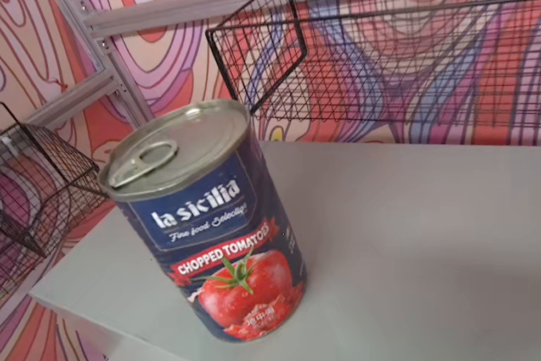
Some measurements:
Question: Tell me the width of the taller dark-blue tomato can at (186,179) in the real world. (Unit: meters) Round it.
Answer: I'd put it at 0.06 meters.

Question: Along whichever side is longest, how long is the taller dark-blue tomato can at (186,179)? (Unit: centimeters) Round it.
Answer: 12 centimeters end to end.

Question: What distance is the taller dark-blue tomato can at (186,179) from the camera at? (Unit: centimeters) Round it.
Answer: 15 centimeters from the camera.

